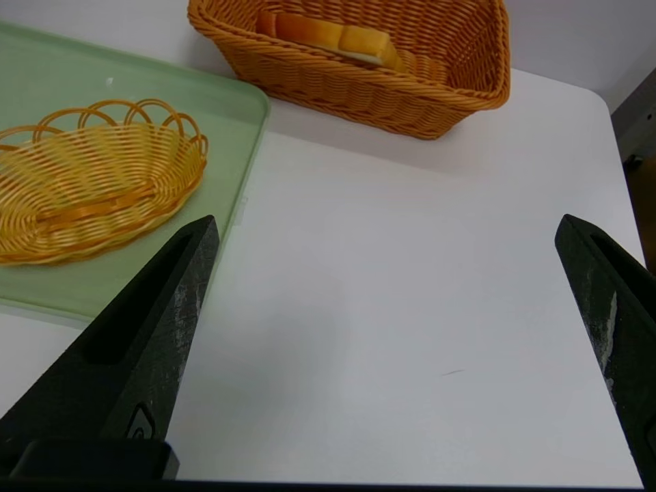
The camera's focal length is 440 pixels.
(1) Which is at less depth: the point at <461, 169> or the point at <113, 428>?
Solution: The point at <113, 428>.
(2) How far from the camera would you say the point at <354, 39> is?
Solution: 35.9 cm.
(3) From this vantage point, how far off is the point at <84, 33>?
Solution: 46.8 cm.
(4) What's the z-distance of the point at <393, 206> from the camera?
Solution: 41.8 cm.
